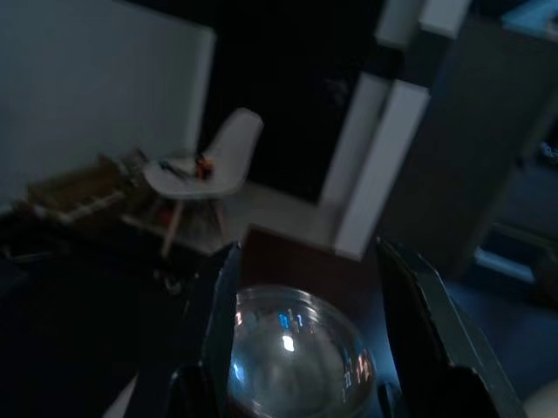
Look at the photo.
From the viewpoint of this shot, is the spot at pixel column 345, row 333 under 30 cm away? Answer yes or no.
no
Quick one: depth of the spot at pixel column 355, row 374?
33.9 cm, roughly.
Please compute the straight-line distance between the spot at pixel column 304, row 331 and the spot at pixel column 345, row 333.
About 4.4 cm apart.
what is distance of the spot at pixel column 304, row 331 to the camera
I'd say 37.0 cm.
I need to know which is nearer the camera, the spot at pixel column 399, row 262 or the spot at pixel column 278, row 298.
the spot at pixel column 399, row 262
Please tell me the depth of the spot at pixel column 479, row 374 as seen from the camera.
6.3 cm, roughly.
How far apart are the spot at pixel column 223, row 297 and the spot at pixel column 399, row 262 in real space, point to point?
~4.5 cm
